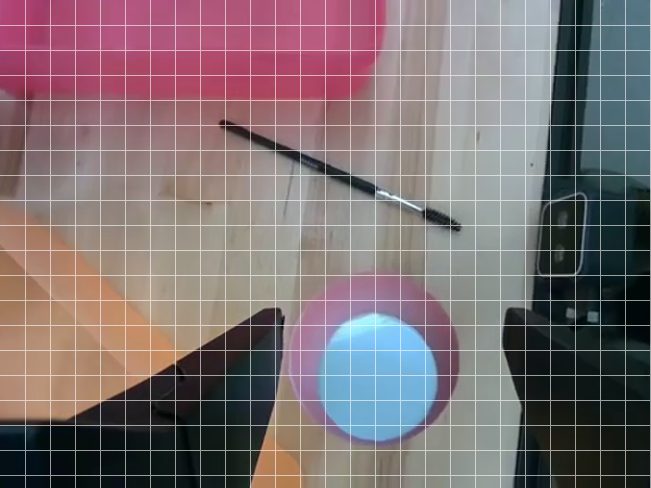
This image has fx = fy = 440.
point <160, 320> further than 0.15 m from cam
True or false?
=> True.
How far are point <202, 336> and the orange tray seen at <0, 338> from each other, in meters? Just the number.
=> 0.121
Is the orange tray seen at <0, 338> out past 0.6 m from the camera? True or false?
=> False.
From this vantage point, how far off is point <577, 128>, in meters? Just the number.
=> 0.260
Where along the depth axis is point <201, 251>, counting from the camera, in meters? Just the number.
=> 0.270
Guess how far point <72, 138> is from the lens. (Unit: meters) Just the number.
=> 0.283
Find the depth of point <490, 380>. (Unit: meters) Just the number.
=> 0.250
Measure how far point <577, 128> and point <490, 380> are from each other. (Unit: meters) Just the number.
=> 0.163
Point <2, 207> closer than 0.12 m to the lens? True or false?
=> False.
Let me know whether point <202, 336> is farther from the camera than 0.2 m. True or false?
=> True.
